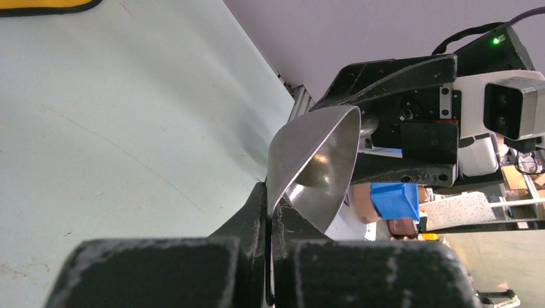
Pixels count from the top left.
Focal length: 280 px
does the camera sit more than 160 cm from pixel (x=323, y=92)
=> no
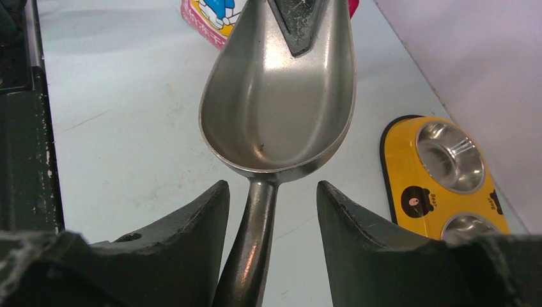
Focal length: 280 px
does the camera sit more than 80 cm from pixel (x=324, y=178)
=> no
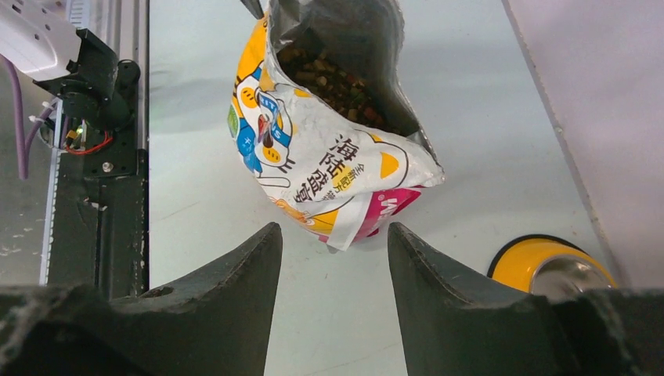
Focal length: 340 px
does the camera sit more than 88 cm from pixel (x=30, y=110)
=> no
